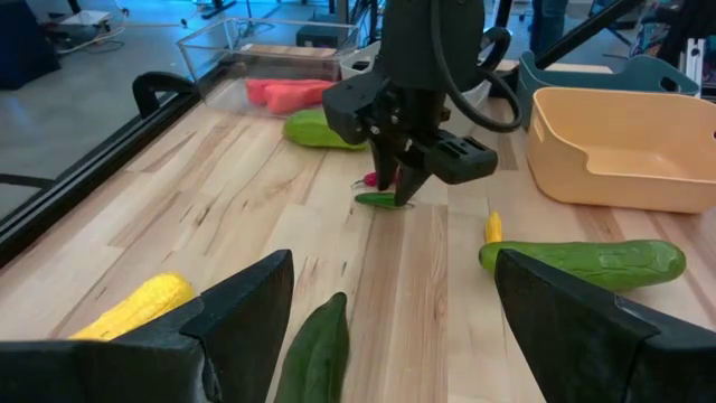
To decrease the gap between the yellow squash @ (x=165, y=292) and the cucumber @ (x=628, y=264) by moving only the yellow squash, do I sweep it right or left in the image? right
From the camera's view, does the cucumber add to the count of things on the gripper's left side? no
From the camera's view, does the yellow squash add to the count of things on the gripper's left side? yes
